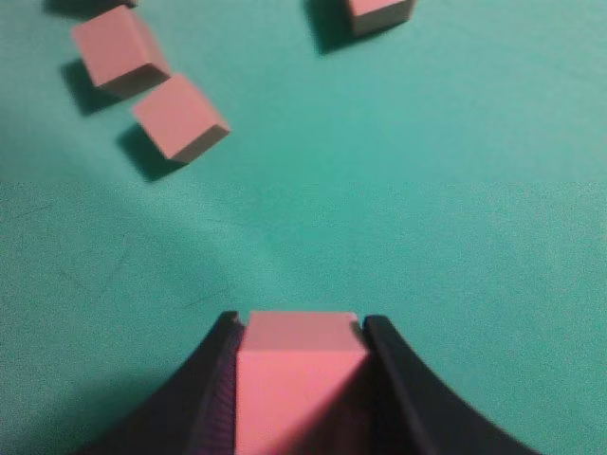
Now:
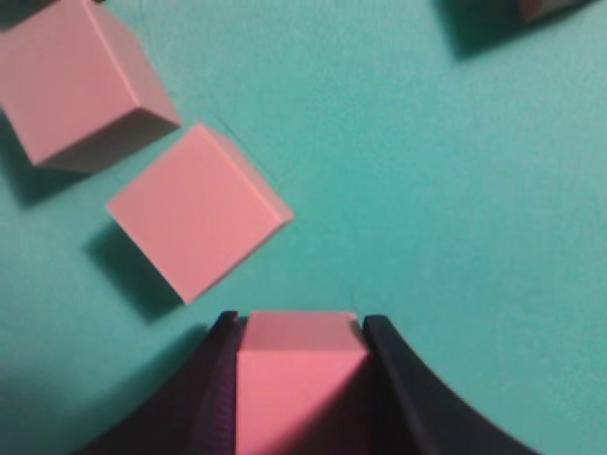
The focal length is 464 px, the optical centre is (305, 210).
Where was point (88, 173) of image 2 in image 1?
[119, 100]
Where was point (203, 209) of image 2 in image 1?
[177, 114]
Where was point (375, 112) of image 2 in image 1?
[275, 77]
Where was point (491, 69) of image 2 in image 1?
[337, 59]
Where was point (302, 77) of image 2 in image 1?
[238, 55]
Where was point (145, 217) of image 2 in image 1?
[149, 116]
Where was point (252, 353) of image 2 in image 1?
moved
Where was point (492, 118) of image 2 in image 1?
[336, 84]
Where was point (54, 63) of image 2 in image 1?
[110, 38]
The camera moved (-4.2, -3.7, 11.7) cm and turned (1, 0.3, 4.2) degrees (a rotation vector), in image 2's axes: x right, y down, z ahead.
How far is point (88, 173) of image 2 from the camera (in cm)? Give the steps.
In image 1: (119, 100)
Lens distortion: small
Corrected for the turn = (119, 100) rotated by (-1, -0.3, -4.2) degrees = (110, 122)
Parallax in y = 122 - 173 = -51 px
Pixels from centre = 122 - 210 = -88 px
Depth = (focal length * move down - pixels from centre * move ahead) / parallax = (464 * (-3.7) - (-88) * 11.7) / (-51) = (-1716.8 - (-1029.6)) / (-51) = -687.2 / (-51) = 13.5 cm
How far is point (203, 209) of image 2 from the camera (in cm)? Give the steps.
In image 1: (177, 114)
Lens distortion: small
Corrected for the turn = (177, 114) rotated by (-1, -0.3, -4.2) degrees = (168, 132)
Parallax in y = 132 - 209 = -77 px
Pixels from centre = 132 - 210 = -78 px
Depth = (focal length * move down - pixels from centre * move ahead) / parallax = (464 * (-3.7) - (-78) * 11.7) / (-77) = (-1716.8 - (-912.6)) / (-77) = -804.2 / (-77) = 10.4 cm
